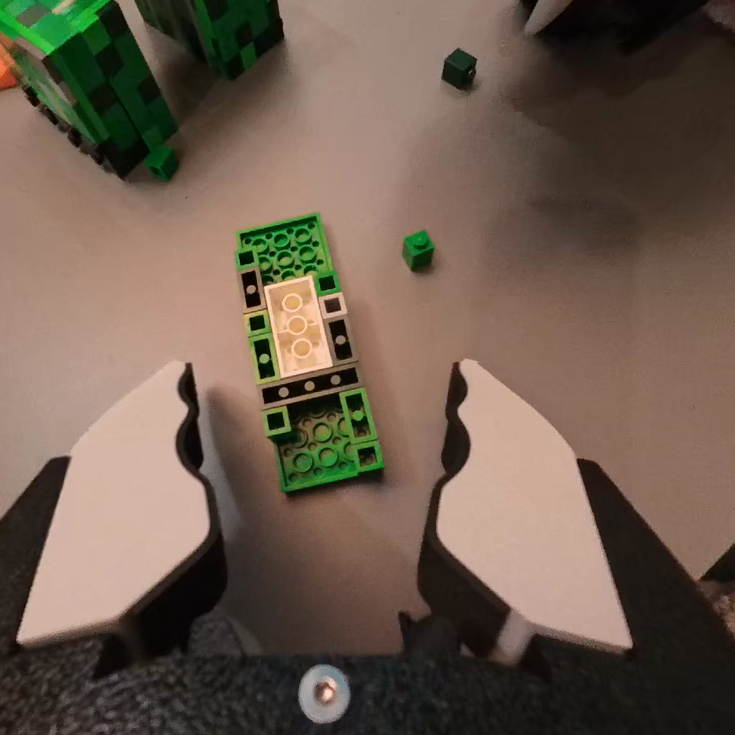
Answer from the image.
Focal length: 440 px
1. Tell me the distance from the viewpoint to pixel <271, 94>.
Looks like 190mm.
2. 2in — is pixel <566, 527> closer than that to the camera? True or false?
false
